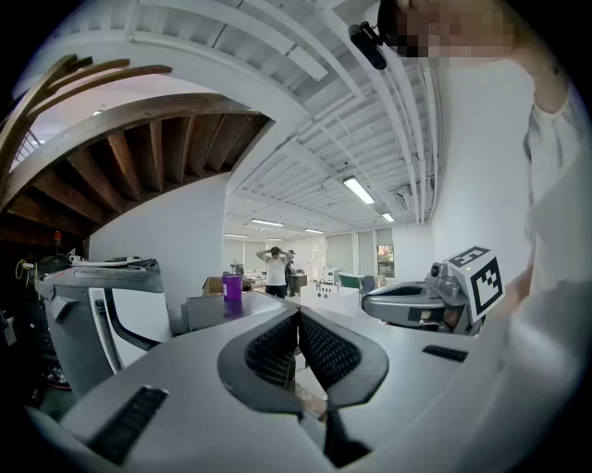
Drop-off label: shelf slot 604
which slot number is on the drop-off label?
Slot 604.

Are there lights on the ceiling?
Yes, there are long light fixtures on the ceiling.

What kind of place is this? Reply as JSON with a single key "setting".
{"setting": "indoor workspace or lab"}

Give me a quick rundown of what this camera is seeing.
A wide fisheye view looks out over a gripper with dark, textured pads into a bright white room with exposed ceiling beams. There's a wooden staircase overhead on the left, a purple container past the gripper, and someone standing further back with arms raised. On the right, someone is close to the camera near a cube with a black-and-white marker on it.

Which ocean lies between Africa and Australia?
The Indian Ocean lies between Africa and Australia.

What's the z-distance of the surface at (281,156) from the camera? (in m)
1.91

